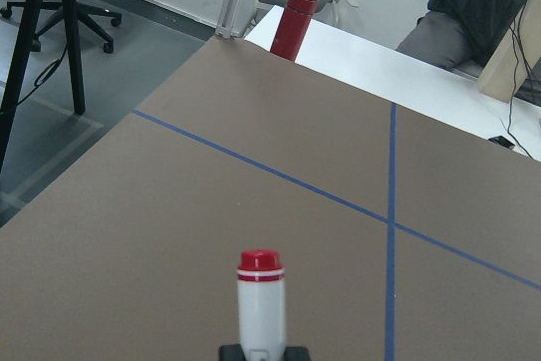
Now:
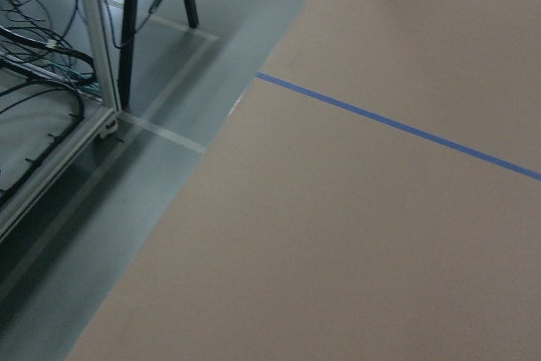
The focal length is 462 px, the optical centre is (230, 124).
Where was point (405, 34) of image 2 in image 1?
[261, 99]
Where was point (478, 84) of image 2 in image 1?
[315, 139]
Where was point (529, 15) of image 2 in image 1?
[355, 99]
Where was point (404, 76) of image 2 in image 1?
[257, 127]
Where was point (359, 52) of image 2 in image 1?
[222, 106]
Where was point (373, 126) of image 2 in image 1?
[229, 158]
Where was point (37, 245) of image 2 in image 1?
out of view
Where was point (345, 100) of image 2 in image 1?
[208, 137]
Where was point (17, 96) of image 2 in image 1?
out of view
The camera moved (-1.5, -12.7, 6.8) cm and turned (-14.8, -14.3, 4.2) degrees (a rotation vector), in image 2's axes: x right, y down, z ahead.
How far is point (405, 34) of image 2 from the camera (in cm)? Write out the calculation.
In image 1: (261, 99)
Lens distortion: small
Without the rotation = (261, 99) rotated by (14.8, 14.3, -4.2) degrees = (380, -37)
Shift in y = -37 − 34 = -71 px
Pixels from centre = -37 − 124 = -161 px
Depth = (focal length × move down − pixels from centre × move ahead) / shift = (462 × (-12.7) − (-161) × 6.8) / (-71) = (-5867.4 − (-1094.8)) / (-71) = -4772.6 / (-71) = 67.2 cm
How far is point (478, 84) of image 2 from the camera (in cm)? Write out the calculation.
In image 1: (315, 139)
Lens distortion: small
Without the rotation = (315, 139) rotated by (14.8, 14.3, -4.2) degrees = (444, 2)
Shift in y = 2 − 84 = -82 px
Pixels from centre = 2 − 124 = -122 px
Depth = (focal length × move down − pixels from centre × move ahead) / shift = (462 × (-12.7) − (-122) × 6.8) / (-82) = (-5867.4 − (-829.6)) / (-82) = -5037.8 / (-82) = 61.4 cm
